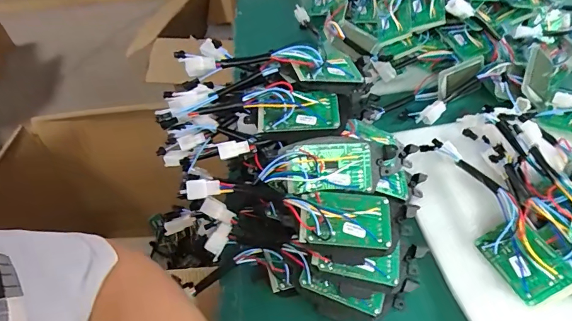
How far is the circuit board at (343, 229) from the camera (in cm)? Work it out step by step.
Edges: (300, 228), (392, 235)
Real size: about 8.4 cm
Apparent size = sqrt((392 - 300)^2 + (235 - 228)^2) = 92 px
Focal length: about 410 px
Depth = focal length * real size / apparent size = 410 * 8.4 / 92 = 37.4 cm
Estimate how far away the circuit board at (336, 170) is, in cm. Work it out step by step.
Edges: (286, 169), (371, 167)
Real size: about 8.2 cm
Apparent size = sqrt((371 - 286)^2 + (169 - 167)^2) = 85 px
Depth = focal length * real size / apparent size = 410 * 8.2 / 85 = 39.6 cm
